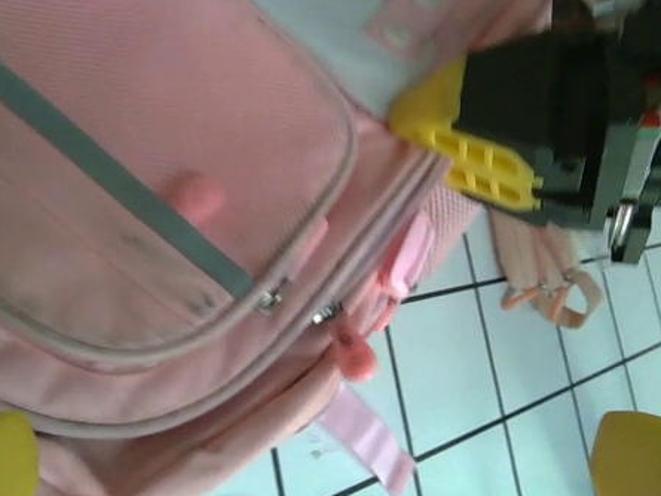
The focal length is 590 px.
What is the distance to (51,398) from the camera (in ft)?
0.573

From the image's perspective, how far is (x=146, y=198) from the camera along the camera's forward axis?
20.1 centimetres

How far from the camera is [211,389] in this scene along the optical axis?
0.206m

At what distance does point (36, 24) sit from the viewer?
19.6 cm

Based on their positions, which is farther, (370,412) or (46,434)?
(370,412)

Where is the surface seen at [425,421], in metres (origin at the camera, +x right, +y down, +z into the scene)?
(0.062, 0.114, 0.393)

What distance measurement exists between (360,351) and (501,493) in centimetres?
26.3

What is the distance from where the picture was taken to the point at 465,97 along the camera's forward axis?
0.225m

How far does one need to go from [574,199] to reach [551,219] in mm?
15

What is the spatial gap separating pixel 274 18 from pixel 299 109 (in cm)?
4.7

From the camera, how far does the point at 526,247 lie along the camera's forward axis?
1.542 feet

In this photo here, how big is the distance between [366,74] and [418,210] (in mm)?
66

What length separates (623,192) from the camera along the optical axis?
0.209m

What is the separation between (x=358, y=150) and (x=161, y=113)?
0.080 metres

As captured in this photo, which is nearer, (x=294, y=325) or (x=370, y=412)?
(x=294, y=325)

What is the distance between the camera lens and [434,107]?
232 millimetres

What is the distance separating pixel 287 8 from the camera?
0.257 m

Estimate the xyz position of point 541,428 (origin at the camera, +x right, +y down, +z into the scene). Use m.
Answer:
(0.165, 0.141, 0.470)

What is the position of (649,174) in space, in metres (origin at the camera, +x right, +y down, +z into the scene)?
(0.108, -0.025, 0.201)

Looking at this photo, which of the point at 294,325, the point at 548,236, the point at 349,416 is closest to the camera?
the point at 294,325

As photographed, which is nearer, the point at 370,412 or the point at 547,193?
the point at 547,193

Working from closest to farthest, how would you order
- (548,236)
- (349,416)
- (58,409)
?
(58,409), (349,416), (548,236)

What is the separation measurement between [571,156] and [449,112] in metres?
0.047
